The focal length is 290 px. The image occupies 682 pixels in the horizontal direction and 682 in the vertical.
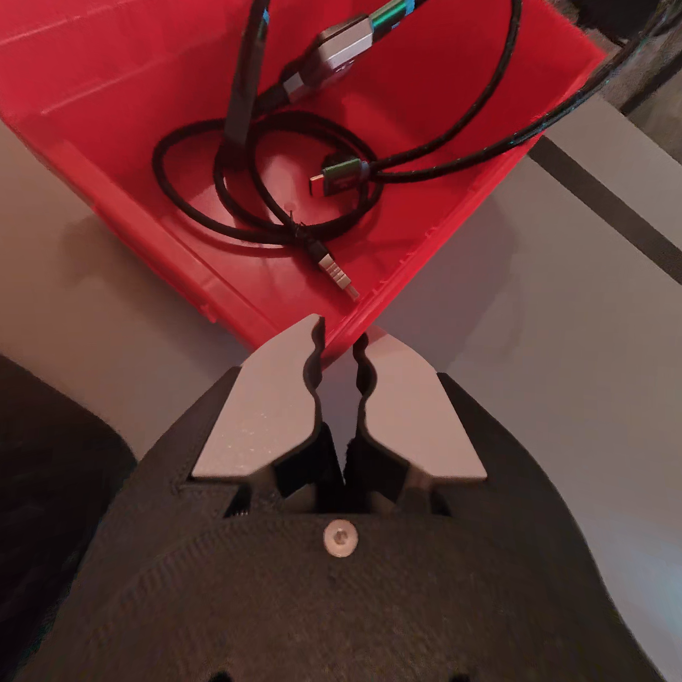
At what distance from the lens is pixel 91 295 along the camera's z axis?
0.587 feet

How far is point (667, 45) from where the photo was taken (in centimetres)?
210.6

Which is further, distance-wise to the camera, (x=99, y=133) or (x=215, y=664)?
(x=99, y=133)

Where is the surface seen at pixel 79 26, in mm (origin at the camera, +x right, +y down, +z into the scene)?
(-127, -153, 139)

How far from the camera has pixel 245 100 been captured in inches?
6.59

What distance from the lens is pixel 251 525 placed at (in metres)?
0.05

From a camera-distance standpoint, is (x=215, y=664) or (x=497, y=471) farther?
(x=497, y=471)

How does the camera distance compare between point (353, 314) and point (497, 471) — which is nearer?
point (497, 471)

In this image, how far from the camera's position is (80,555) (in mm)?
135

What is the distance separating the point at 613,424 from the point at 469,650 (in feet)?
0.97

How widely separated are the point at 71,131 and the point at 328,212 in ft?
0.52

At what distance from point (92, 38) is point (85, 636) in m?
0.24

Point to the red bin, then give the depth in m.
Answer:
(111, 122), 0.172 m

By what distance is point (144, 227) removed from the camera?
5.49 inches

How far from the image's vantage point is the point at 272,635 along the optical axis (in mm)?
40

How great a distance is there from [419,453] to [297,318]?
14.9cm

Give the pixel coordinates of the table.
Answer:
(553, 332)

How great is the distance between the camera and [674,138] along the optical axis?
1.80 meters

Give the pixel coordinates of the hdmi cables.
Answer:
(265, 191)

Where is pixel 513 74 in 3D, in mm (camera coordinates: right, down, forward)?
(127, -197, 211)
